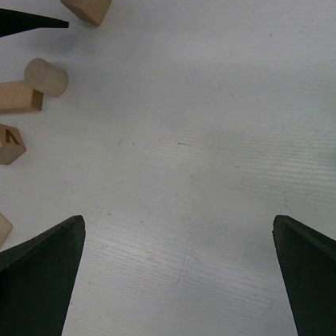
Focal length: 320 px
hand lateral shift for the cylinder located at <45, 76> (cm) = left 13.3
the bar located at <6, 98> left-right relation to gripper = left
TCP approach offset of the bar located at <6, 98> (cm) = 19.7
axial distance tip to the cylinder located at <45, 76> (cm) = 18.8
